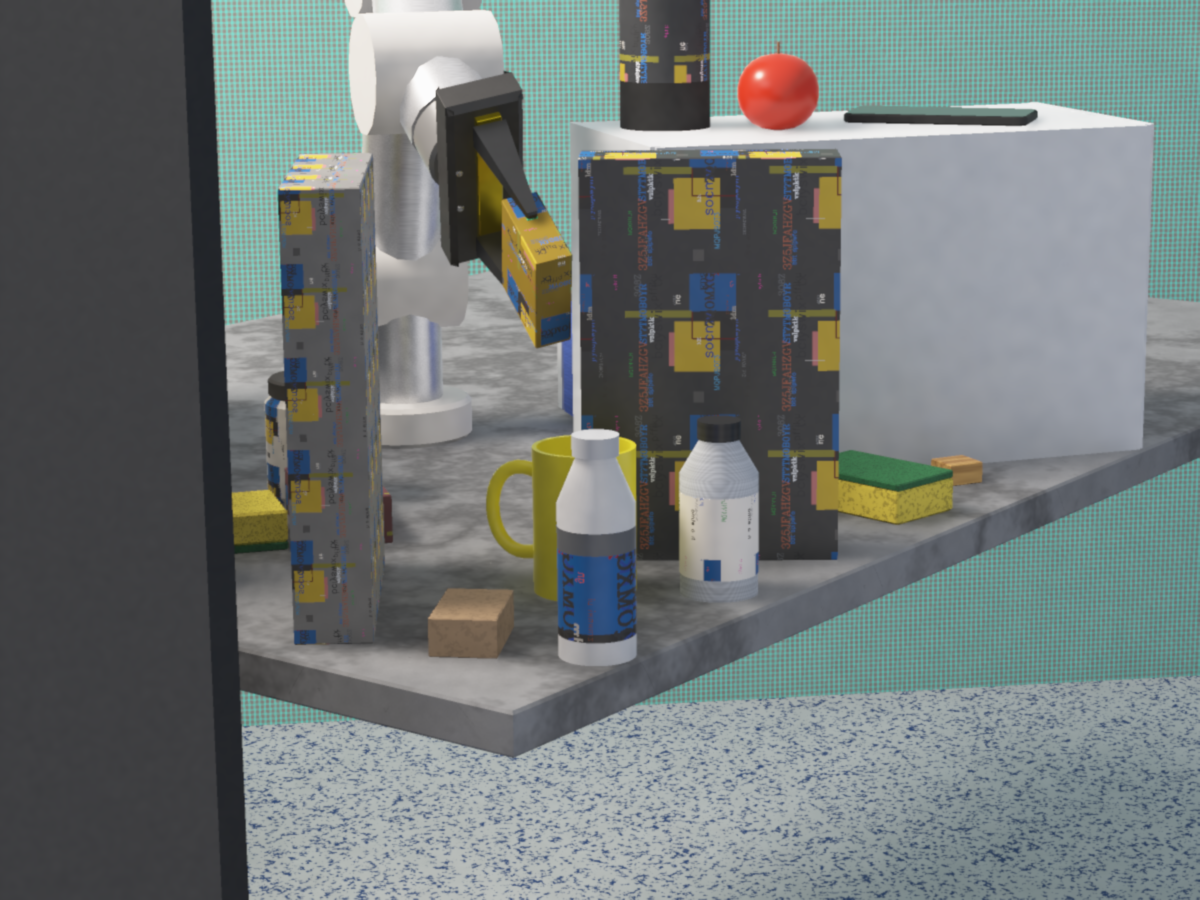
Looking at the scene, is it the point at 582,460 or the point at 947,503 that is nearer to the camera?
the point at 582,460

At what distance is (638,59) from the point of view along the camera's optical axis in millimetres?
2174

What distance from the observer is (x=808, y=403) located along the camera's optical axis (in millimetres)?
1887

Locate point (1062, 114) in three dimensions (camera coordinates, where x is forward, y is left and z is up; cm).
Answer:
(228.9, -40.2, 29.2)

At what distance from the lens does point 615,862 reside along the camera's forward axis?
3.728m

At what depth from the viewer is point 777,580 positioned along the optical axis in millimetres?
1861

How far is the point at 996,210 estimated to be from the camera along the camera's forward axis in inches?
85.26

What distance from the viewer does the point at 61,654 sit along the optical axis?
1.422 meters

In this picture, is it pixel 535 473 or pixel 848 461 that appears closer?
pixel 535 473

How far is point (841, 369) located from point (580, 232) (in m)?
0.368

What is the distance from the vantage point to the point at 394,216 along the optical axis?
7.371 feet

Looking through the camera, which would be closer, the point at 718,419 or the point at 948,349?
the point at 718,419

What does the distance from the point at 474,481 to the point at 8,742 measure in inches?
29.46

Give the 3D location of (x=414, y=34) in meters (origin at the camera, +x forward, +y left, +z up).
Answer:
(2.013, 0.142, 0.318)

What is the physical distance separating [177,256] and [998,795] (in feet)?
9.365

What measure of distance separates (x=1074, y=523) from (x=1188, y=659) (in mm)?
328

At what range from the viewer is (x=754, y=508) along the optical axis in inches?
71.10
